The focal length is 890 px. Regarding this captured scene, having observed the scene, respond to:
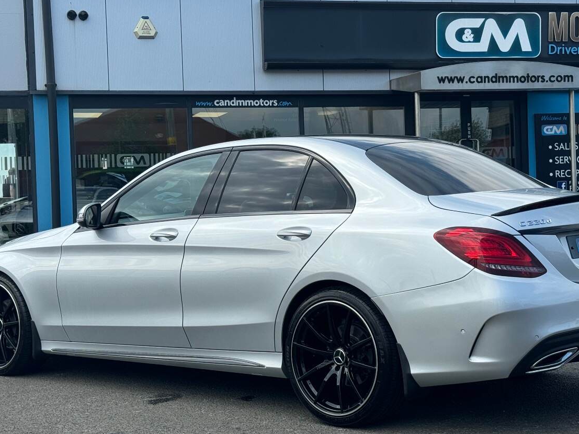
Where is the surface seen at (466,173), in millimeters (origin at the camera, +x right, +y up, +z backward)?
(1003, 245, -5004)

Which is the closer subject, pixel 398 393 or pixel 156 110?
pixel 398 393

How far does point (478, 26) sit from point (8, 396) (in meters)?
12.5

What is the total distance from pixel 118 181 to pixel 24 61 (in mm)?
2441

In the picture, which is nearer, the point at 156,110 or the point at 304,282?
the point at 304,282

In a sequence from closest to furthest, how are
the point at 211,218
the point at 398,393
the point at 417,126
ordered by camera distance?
the point at 398,393 < the point at 211,218 < the point at 417,126

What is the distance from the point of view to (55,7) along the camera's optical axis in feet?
47.7

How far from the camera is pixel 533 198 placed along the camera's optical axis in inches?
178

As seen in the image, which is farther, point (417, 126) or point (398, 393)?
point (417, 126)

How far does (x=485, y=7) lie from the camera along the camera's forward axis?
52.8 feet

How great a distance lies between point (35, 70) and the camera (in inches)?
569

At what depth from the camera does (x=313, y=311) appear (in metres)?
4.63

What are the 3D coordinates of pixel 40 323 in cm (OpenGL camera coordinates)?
(-167, -71, -603)

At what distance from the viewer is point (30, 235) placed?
6371 mm

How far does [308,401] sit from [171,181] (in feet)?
5.75

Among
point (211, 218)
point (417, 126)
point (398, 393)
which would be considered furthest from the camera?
point (417, 126)

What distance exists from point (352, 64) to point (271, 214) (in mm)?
10968

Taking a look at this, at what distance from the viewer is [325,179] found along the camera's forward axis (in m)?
4.93

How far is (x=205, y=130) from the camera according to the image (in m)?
15.4

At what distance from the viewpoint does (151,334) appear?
17.8 ft

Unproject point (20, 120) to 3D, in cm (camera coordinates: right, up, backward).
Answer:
(-439, 157, -1458)

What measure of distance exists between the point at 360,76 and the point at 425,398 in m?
11.1

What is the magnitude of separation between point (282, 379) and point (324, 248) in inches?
67.2
